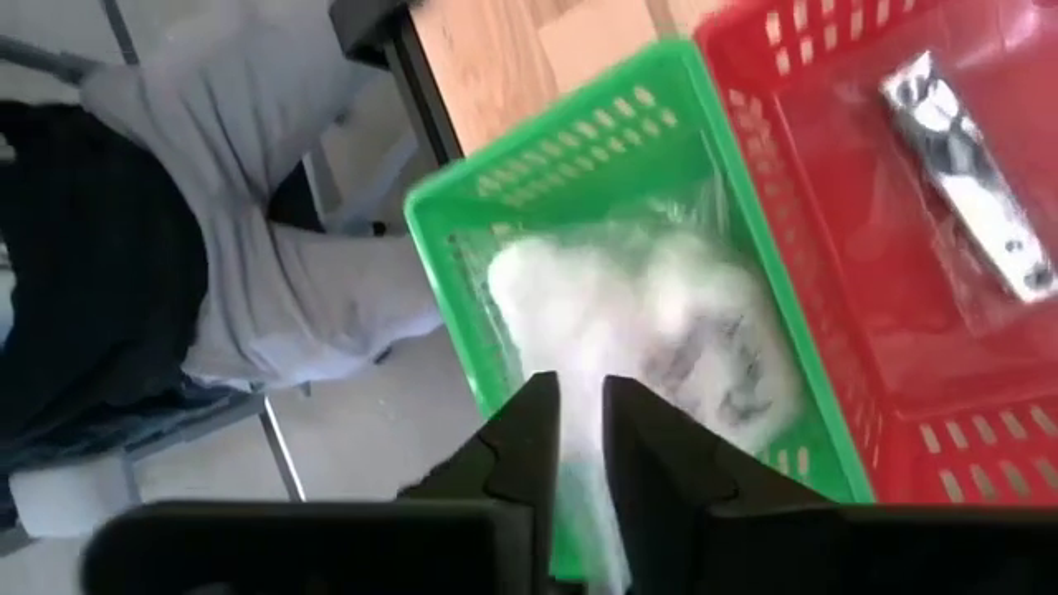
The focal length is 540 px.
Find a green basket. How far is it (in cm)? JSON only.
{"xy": [546, 197], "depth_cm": 21.6}
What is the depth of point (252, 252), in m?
0.678
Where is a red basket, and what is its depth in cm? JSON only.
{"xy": [928, 298], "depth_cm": 17.3}
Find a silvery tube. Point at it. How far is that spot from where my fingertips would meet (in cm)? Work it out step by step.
Where the fingertips would meet: at (583, 391), depth ≈ 10.9 cm
Silvery tube: at (967, 166), depth ≈ 15.5 cm
Ahead = object depth - fingertip depth = 15.5 - 10.9 = 4.6 cm
Right of the fingertips ≈ 11.7 cm
Down from the fingertips ≈ -5.8 cm
Total distance = √(ahead² + right² + down²) = √(4.6² + 11.7² + (-5.8)²) = 13.8 cm
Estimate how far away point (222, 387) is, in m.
0.892
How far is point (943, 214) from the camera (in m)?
0.167
